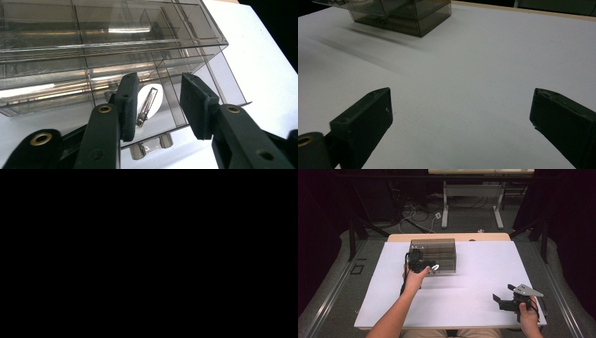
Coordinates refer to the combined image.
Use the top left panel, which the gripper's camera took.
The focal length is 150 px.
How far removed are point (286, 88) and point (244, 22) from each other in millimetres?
202

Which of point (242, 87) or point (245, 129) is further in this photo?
point (242, 87)

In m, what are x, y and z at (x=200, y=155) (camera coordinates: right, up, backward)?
(0.075, -0.102, -0.219)

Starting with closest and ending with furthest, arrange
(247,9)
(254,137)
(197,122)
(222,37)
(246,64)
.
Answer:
(254,137) < (197,122) < (222,37) < (246,64) < (247,9)

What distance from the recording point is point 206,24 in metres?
0.18

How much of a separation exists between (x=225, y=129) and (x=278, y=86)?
397 millimetres

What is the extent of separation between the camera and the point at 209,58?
18.7 cm

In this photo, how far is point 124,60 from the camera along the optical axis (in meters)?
0.14

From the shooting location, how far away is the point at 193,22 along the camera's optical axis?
20.0 cm

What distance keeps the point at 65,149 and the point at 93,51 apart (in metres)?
0.07

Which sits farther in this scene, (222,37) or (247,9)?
(247,9)

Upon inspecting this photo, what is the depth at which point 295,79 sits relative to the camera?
1.293ft

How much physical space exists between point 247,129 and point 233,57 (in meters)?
0.33

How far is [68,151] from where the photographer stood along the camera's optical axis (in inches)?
2.49

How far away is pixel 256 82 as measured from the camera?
33.2 cm

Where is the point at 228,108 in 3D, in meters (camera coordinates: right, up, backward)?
(0.038, -0.011, -0.074)

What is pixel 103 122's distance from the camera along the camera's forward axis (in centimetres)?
6.4
